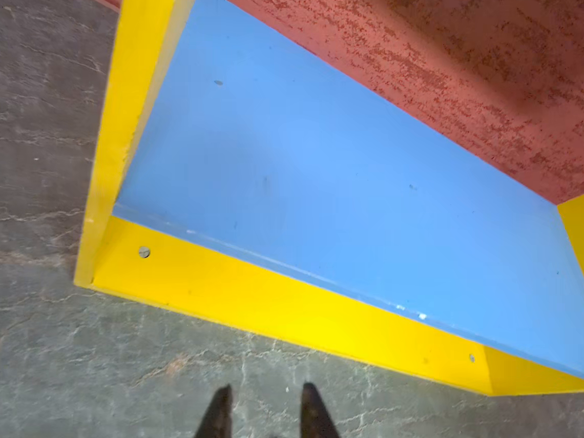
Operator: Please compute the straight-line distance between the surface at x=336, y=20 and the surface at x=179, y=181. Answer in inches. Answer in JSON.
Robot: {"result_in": 13.4}
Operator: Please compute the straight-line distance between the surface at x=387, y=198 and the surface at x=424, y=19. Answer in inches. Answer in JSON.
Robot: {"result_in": 10.4}
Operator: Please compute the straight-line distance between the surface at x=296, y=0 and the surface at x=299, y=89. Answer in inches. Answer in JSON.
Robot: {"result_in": 7.6}
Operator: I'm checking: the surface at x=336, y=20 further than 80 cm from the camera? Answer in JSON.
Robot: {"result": false}
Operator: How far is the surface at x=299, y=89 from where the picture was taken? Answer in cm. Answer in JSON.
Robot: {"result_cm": 28.1}
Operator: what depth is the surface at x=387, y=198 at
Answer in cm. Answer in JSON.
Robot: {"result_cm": 28.4}
